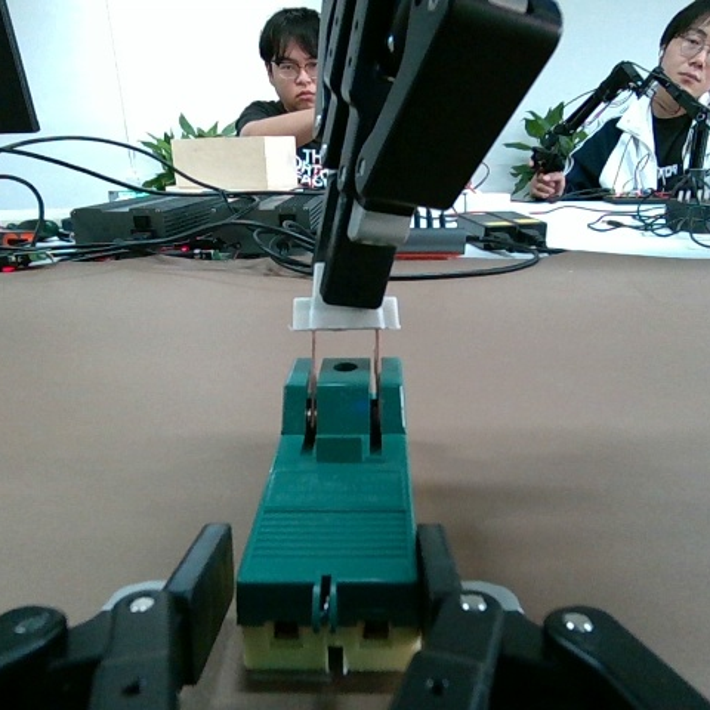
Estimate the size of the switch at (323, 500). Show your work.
True size ≈ 8.9 cm
Endpoints: (316, 378), (333, 670)
Size in pixels = √((333 - 316)² + (670 - 378)²) = 292 px
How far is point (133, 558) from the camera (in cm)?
18.4
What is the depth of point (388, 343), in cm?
37.5
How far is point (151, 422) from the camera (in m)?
0.275
